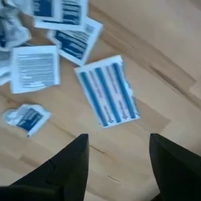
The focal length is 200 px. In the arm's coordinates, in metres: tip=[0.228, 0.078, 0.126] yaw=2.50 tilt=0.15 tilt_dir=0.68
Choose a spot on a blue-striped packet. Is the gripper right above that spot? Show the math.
Blue-striped packet: at (107, 91)
Going straight down, the gripper lands at: (119, 68)
Error right in the picture ≈ -0.013 m
Error up in the picture ≈ -0.027 m
Picture right, in the arm's axes = (cos(yaw), sin(yaw)) = (cos(2.50), sin(2.50)) = (-0.801, 0.598)
Picture up, in the arm's axes = (-sin(yaw), cos(yaw)) = (-0.598, -0.801)
Move = error right · picture right + error up · picture up = -0.013 · (-0.801, 0.598) + (-0.027) · (-0.598, -0.801) = (0.027, 0.014) m
New position = tip + move = (0.228, 0.078) + (0.027, 0.014) = (0.255, 0.092) m
Distance to move = √(0.027² + 0.014²) = 0.030 m
Lined up (within 0.02 m)? 0.030 ≥ 0.02, so no
